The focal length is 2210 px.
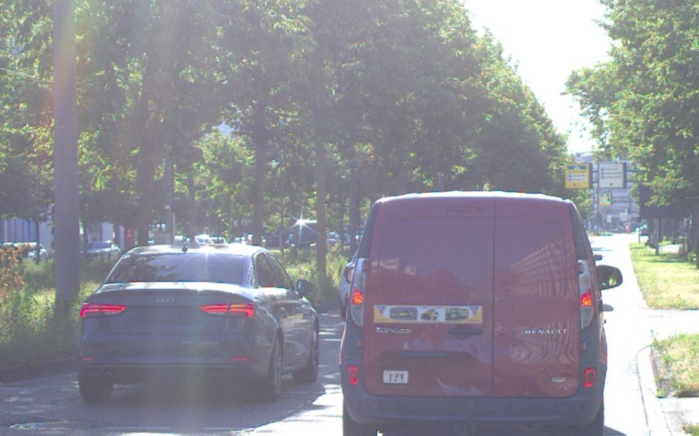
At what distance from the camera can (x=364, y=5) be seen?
42413 millimetres

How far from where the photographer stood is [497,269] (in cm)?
1369

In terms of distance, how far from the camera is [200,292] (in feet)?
59.6

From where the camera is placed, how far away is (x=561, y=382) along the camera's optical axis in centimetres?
1368

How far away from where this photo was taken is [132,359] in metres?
18.1

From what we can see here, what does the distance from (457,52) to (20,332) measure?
41261mm

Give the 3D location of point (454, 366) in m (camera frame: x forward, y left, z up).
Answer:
(13.72, -0.65, -0.92)

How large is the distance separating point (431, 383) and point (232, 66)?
66.8 ft

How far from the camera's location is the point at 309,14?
34.3m

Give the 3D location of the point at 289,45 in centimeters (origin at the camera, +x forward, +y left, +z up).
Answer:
(3307, 88, 255)

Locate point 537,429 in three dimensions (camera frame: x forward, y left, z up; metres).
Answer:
(13.62, -1.17, -1.30)

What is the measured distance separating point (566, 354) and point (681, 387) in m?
7.26

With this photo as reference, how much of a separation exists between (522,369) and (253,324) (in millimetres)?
4919

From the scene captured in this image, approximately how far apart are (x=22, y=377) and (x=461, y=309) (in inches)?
357

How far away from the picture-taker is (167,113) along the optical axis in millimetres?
32521

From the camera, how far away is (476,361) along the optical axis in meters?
13.7

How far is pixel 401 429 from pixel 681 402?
6.34m

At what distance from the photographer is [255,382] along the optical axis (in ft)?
61.0
